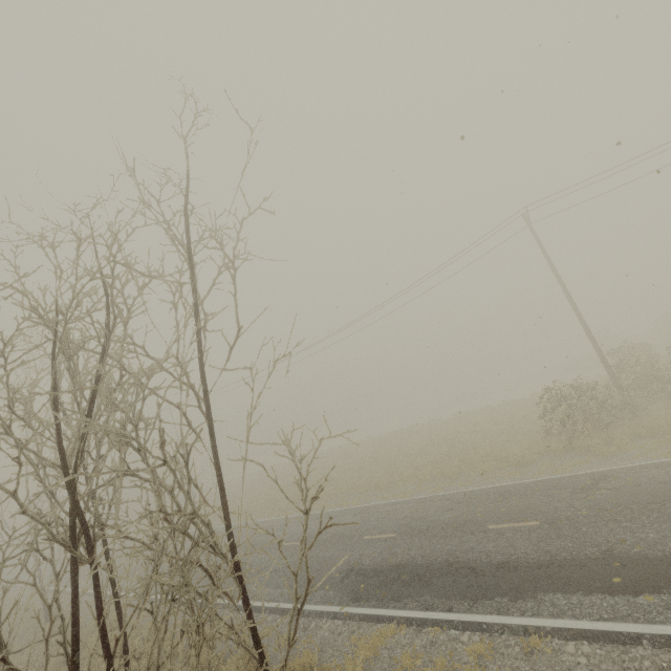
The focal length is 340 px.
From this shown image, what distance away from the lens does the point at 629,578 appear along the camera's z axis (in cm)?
681

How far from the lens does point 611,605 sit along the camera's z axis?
641cm

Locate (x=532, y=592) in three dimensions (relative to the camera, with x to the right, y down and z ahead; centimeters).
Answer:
(435, 569, 742)

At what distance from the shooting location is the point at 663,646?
5.48m

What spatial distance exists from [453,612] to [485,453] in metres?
11.8

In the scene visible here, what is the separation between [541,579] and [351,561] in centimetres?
630

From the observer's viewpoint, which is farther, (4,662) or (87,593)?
(87,593)

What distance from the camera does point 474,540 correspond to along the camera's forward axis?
33.3ft

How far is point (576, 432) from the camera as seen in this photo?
16344 millimetres

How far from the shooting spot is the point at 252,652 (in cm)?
442

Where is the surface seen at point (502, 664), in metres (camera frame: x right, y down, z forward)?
(3.13, 6.15, 6.28)

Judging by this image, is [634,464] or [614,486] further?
[634,464]

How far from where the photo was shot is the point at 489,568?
8695 mm

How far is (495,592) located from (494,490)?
19.9 ft

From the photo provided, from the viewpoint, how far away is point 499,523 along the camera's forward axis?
34.6ft

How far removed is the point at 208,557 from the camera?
168 inches

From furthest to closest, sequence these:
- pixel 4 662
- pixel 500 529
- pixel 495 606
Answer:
1. pixel 500 529
2. pixel 495 606
3. pixel 4 662

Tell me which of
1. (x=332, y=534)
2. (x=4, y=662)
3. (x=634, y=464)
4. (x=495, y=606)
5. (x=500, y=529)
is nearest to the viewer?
(x=4, y=662)

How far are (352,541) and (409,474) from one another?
25.2ft

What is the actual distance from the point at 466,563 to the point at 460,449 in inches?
457

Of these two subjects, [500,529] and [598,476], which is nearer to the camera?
[500,529]

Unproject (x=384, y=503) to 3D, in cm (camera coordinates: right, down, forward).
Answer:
(240, 830, 1655)
